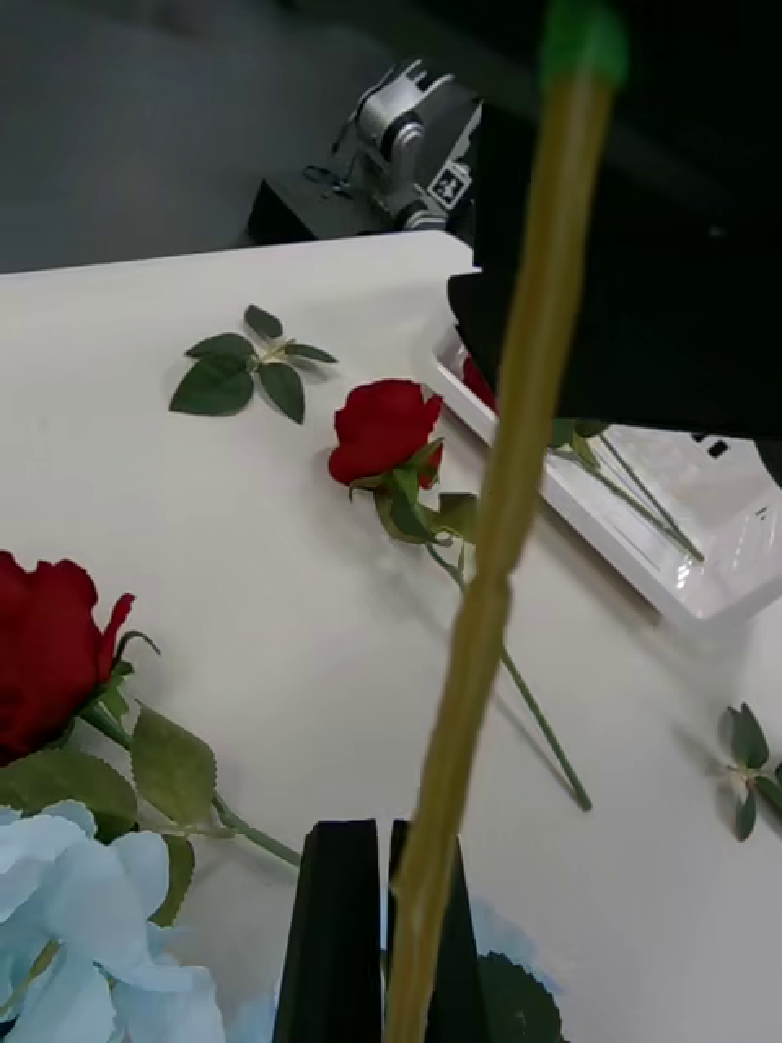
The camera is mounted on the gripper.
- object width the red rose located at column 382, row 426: 7 centimeters
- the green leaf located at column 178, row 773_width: 4 centimeters
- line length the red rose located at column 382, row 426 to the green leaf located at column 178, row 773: 24 centimeters
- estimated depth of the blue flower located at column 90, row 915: 17 centimeters
